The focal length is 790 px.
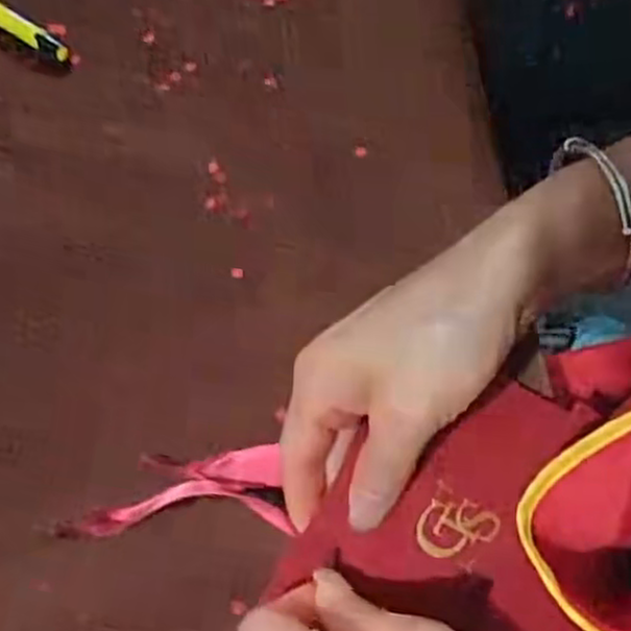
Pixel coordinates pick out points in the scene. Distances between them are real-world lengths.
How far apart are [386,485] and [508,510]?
0.188 ft

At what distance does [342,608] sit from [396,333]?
96mm

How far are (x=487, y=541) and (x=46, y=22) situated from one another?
1.126 ft

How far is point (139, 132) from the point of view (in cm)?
42.7

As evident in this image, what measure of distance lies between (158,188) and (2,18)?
0.381 feet

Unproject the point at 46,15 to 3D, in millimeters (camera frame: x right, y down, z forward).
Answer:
(-143, -160, 428)

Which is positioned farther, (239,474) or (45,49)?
(45,49)

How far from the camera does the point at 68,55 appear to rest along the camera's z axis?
41.4 cm

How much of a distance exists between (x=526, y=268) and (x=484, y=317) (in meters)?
0.022

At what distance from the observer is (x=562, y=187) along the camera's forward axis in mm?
280

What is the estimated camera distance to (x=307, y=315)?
46.1 centimetres

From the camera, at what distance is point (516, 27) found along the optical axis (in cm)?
52.2

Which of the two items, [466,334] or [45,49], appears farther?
[45,49]

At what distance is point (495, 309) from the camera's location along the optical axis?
0.263 meters

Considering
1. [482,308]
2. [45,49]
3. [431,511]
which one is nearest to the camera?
[482,308]

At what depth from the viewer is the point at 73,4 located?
0.426 meters

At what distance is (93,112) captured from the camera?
419 millimetres

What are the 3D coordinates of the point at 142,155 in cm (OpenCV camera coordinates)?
(-9.4, -8.6, 43.3)

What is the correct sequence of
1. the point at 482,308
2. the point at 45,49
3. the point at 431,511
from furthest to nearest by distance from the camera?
1. the point at 45,49
2. the point at 431,511
3. the point at 482,308

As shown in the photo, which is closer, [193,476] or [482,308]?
[482,308]

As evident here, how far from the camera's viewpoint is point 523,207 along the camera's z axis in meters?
0.277

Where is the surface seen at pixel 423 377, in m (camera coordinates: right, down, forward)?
(0.037, 0.021, 0.267)
